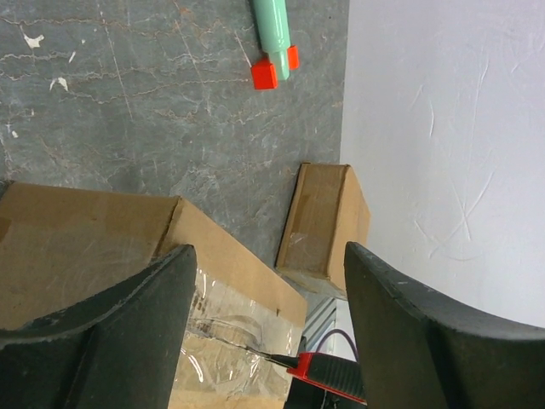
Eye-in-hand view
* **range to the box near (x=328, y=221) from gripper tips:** 14 inches
